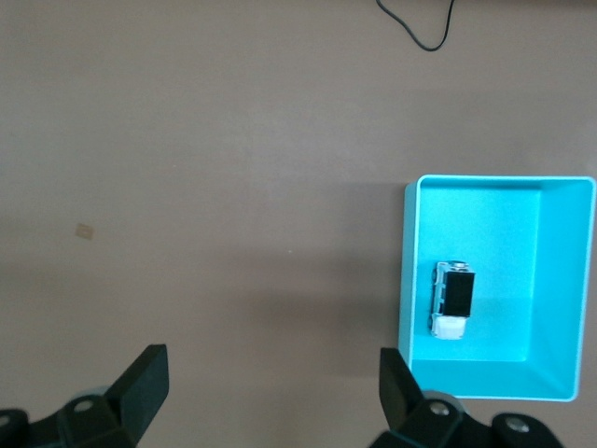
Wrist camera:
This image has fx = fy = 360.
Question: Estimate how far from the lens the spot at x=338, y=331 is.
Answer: Its depth is about 61.9cm.

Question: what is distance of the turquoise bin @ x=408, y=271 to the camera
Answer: It's 54.4cm away.

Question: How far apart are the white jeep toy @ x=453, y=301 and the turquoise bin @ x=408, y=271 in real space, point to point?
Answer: It's about 8.7cm.

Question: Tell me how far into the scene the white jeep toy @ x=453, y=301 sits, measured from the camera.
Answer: I'd say 55.2cm.

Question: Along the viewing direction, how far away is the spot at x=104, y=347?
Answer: 63.6cm, roughly.

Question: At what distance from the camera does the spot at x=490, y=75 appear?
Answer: Maybe 57.3cm.

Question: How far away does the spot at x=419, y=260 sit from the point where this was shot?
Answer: Somewhere near 60.1cm.

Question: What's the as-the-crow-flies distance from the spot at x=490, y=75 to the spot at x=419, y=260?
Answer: Looks like 31.9cm.

